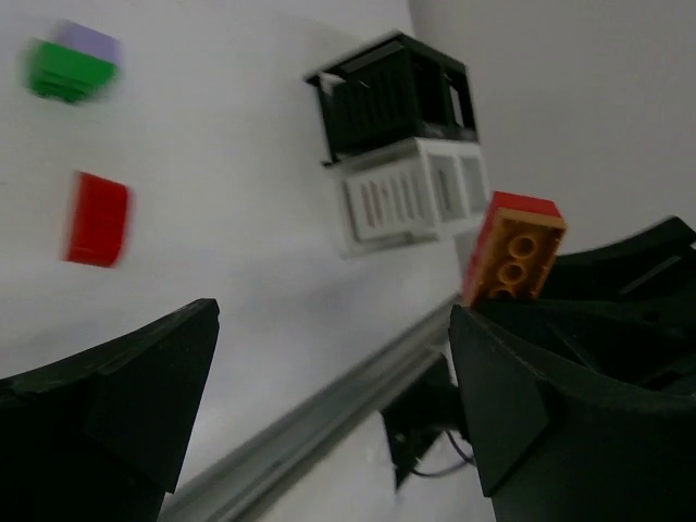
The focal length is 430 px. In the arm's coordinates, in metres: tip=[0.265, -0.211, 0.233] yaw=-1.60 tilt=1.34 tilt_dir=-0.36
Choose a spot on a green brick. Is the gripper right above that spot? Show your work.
Green brick: at (69, 75)
Going straight down, the gripper lands at: (69, 344)
Offset right in the picture ~ -0.043 m
Offset up in the picture ~ 0.161 m
Picture right, in the arm's axes = (cos(yaw), sin(yaw)) = (cos(-1.60), sin(-1.60)) = (-0.029, -1.000)
Picture up, in the arm's axes = (-sin(yaw), cos(yaw)) = (1.000, -0.029)
Move = offset right * picture right + offset up * picture up = -0.043 * (-0.029, -1.000) + 0.161 * (1.000, -0.029) = (0.162, 0.038) m
Target = tip + move = (0.265, -0.211) + (0.162, 0.038) = (0.427, -0.173) m
Distance to move = sqrt(0.162**2 + 0.038**2) = 0.166 m
Lined up (within 0.02 m)? 0.166 >= 0.02, so no
